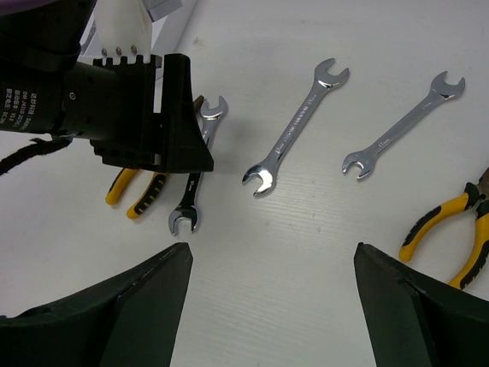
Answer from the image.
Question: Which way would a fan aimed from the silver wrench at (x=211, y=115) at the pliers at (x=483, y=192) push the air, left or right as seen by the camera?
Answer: right

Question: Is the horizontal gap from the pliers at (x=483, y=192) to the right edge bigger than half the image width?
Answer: no

